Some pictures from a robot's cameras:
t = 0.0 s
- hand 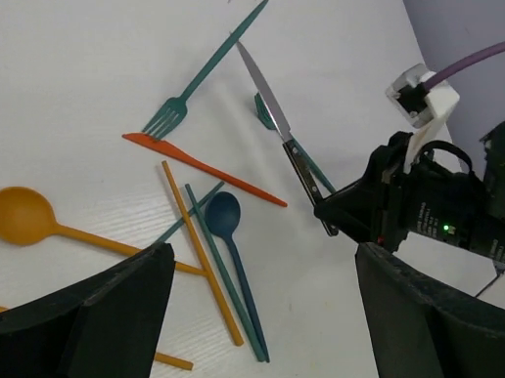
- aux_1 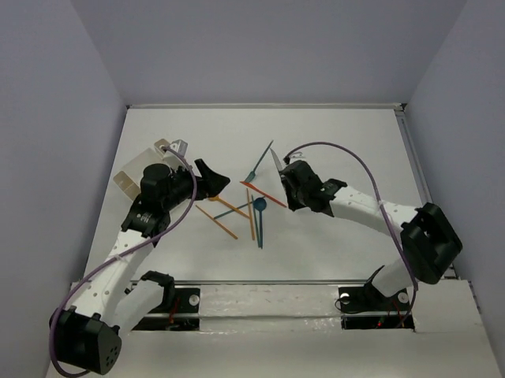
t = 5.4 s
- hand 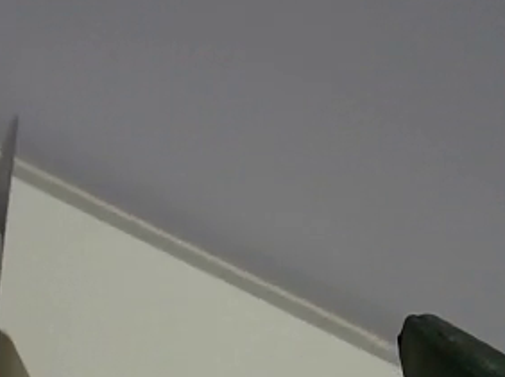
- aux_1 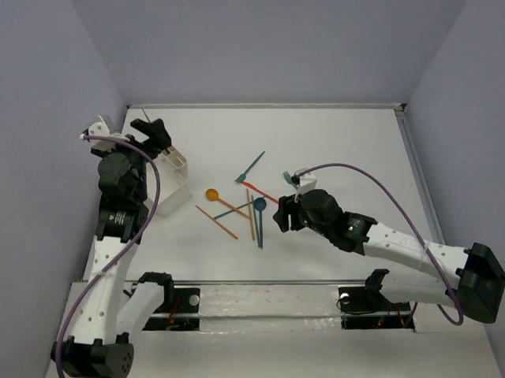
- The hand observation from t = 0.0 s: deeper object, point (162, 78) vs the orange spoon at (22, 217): point (162, 78)
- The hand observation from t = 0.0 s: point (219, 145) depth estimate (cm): 40.9
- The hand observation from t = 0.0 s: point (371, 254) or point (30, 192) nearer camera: point (371, 254)
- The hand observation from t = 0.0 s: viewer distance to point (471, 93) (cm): 74.1
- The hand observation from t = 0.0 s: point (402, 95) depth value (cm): 27.9
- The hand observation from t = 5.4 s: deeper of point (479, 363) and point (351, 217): point (351, 217)
